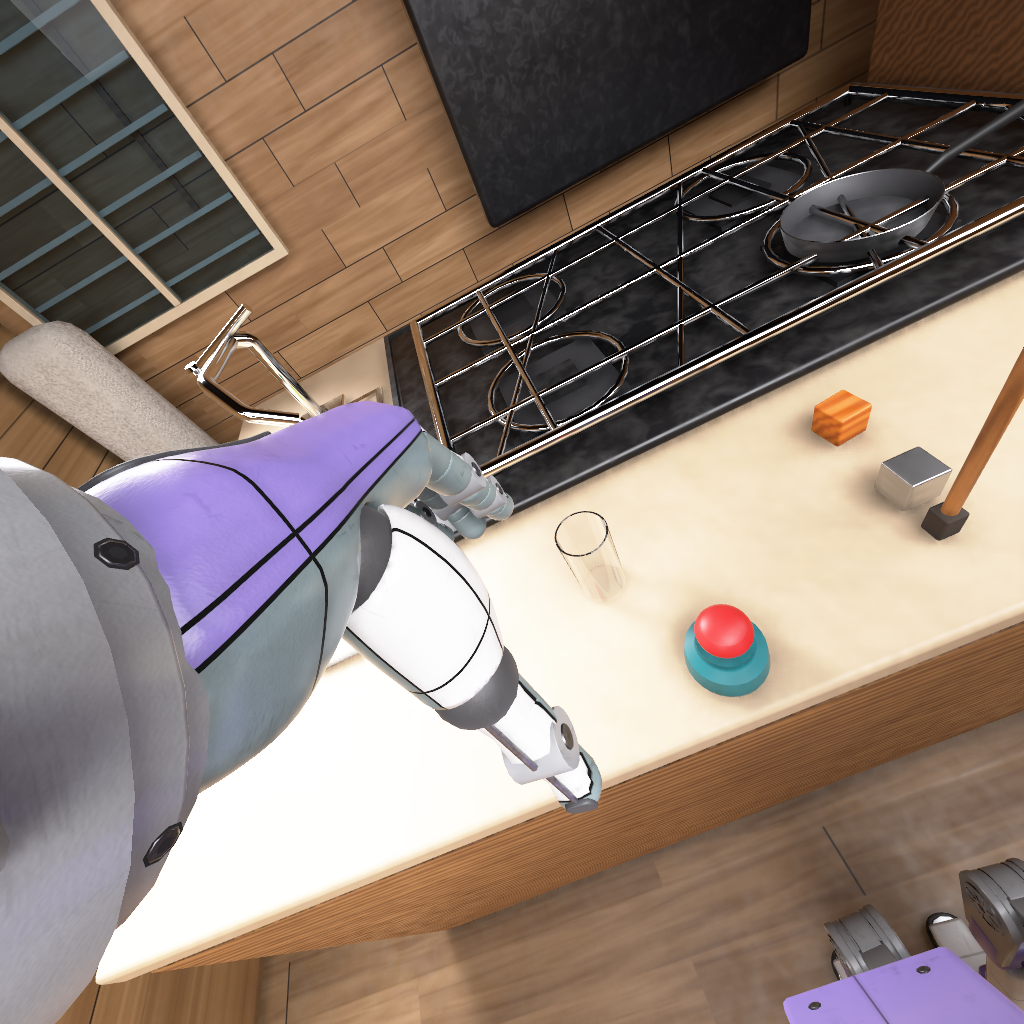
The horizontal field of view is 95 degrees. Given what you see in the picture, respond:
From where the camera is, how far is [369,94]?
1343 millimetres

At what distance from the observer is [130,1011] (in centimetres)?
105.1

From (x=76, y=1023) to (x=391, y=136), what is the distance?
232.8 centimetres

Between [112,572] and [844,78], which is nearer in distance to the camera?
[112,572]

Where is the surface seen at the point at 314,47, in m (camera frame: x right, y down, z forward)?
(-0.535, -1.257, 1.253)

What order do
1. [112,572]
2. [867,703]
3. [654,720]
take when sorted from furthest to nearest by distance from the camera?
[867,703], [654,720], [112,572]

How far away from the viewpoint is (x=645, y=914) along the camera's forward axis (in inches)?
44.16

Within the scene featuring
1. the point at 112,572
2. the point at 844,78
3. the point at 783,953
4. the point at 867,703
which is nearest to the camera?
the point at 112,572

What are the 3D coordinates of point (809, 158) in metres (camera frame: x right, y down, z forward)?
(0.712, -0.846, 1.108)

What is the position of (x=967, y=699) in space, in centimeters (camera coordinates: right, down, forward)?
(75.8, 31.2, 77.0)

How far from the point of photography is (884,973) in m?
0.261

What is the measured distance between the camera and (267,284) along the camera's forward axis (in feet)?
5.273

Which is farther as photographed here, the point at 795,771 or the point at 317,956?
the point at 317,956

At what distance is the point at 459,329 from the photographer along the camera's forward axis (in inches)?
46.83

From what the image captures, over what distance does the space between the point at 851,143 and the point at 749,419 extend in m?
0.884

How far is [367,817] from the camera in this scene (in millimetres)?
593

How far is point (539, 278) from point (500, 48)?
23.74 inches

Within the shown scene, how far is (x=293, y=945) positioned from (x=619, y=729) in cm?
71.4

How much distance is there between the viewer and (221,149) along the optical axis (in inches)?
52.93

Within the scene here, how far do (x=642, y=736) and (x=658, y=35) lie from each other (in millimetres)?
1715

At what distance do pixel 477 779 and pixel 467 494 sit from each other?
518mm

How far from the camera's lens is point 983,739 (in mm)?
1085

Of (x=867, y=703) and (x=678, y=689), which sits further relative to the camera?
(x=867, y=703)
